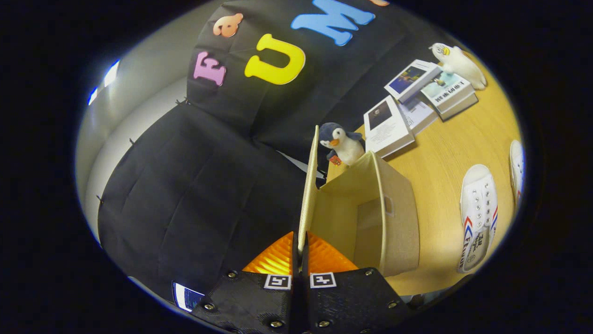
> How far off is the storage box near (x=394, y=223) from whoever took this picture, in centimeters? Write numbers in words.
Eighteen centimetres
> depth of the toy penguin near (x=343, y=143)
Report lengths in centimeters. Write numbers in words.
Fifty-four centimetres
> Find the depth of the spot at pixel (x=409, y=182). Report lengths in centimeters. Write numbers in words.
Thirty-two centimetres
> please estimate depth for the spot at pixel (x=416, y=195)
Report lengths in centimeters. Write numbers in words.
Twenty-nine centimetres
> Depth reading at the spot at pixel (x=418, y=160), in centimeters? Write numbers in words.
Thirty-three centimetres
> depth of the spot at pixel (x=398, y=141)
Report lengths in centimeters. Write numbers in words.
Thirty-six centimetres
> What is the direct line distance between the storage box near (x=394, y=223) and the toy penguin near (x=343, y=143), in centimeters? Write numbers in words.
Forty-one centimetres
